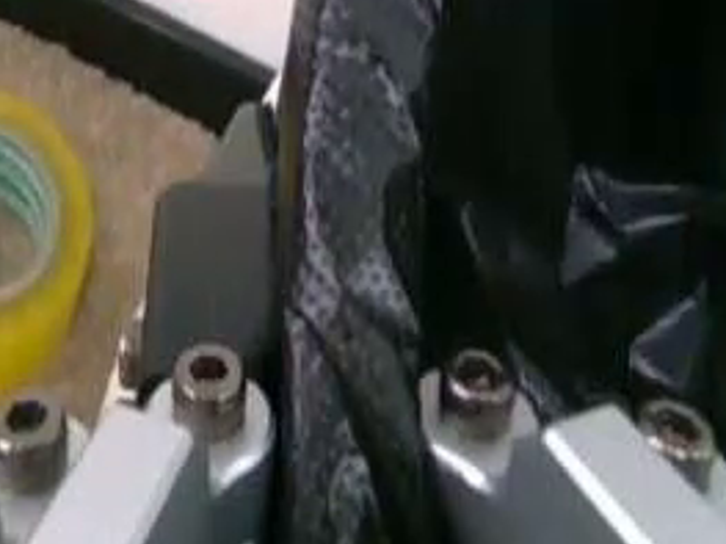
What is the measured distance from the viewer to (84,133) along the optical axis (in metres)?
0.511

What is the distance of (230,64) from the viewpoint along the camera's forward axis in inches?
20.53

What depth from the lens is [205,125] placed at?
1.783ft

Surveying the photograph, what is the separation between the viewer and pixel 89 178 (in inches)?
19.76
